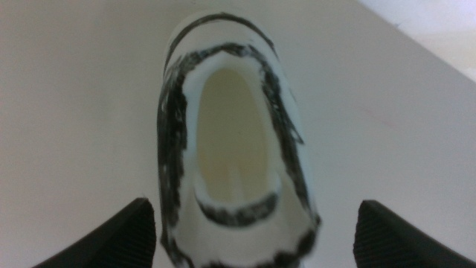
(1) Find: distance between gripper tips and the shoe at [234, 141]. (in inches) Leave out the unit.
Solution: 1.9
